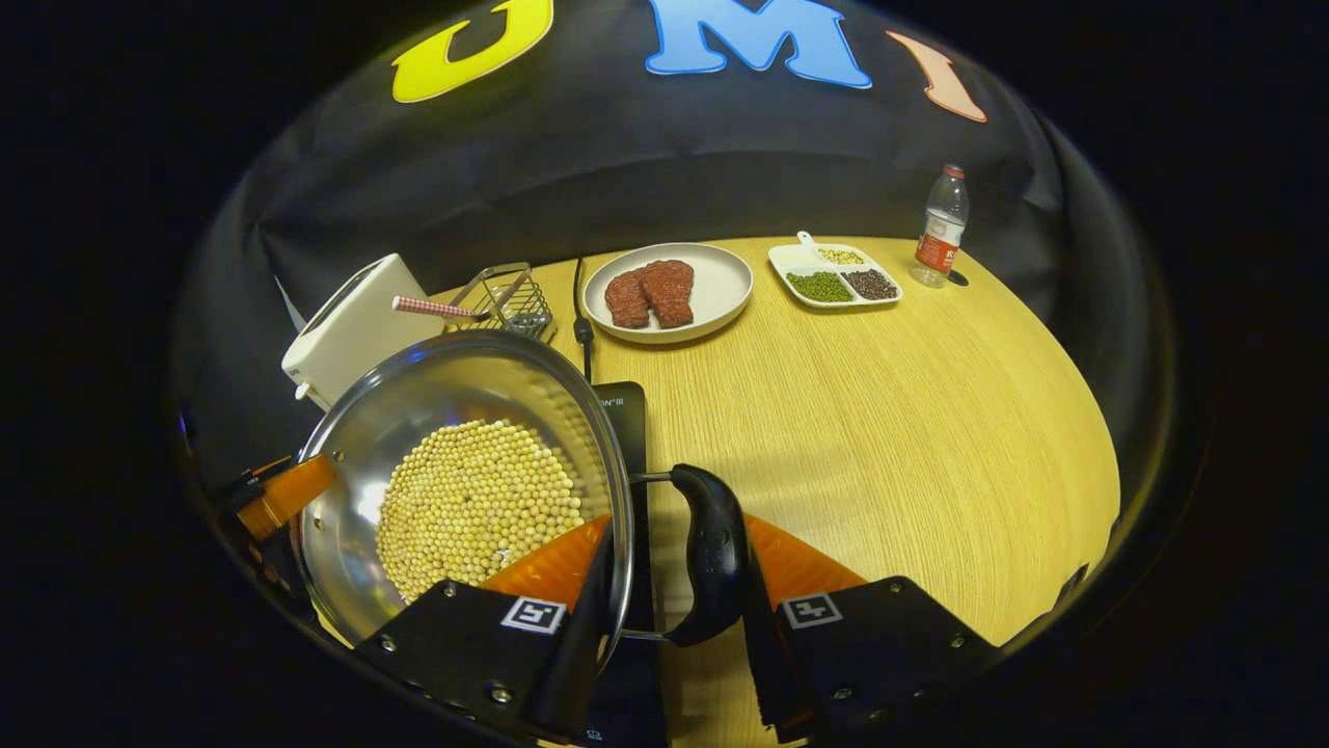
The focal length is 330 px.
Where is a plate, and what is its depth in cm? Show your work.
Pixel: (722, 273)
Endpoints: (581, 293), (750, 293)
Span in the image = 750 − 581 = 169 px
True span ≈ 20.6 cm
Depth = focal length × true span / span in the image = 330 × 20.6 / 169 = 40.2 cm
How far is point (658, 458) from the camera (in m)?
0.27
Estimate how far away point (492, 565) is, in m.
0.15
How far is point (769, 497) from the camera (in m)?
0.23
